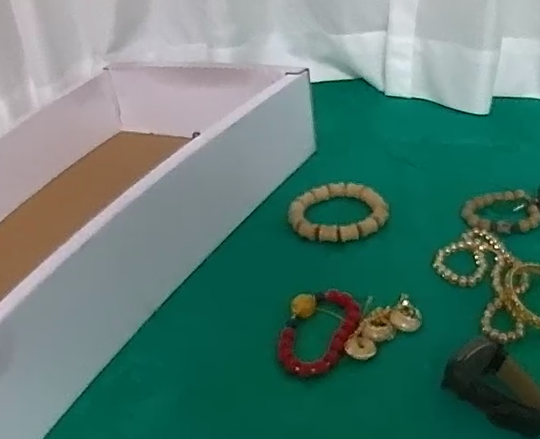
**Question:** Quick one: depth of the dark watch seen at [497, 387], in centimeters?
**Answer:** 28.3 centimetres.

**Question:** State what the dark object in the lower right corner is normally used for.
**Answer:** telling the time

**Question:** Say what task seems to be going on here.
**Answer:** Jewelry and a watch seem to be laid out to be sorted or put into the box.

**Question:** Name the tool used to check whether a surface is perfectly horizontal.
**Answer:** a spirit level

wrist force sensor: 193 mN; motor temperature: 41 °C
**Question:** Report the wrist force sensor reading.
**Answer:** 193 mN

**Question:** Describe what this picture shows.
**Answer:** Several beaded and gold-coloured pieces of jewelry and a dark watch lie on a green surface beside an open white box, with a white curtain behind.

